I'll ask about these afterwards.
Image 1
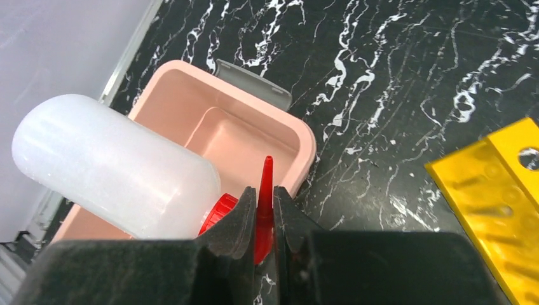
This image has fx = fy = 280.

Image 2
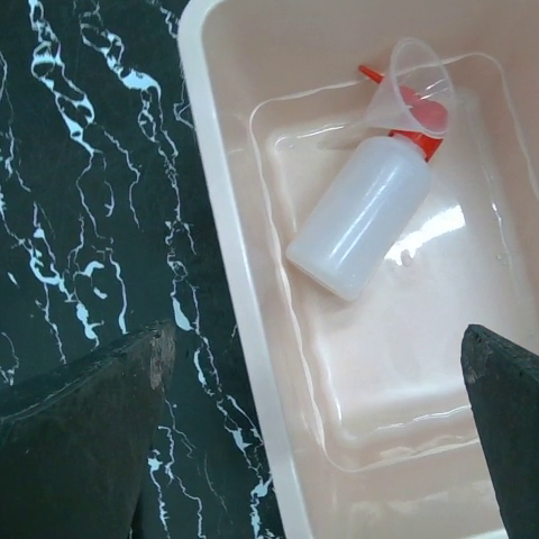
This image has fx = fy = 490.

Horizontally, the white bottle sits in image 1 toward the left.
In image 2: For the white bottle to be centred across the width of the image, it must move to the left.
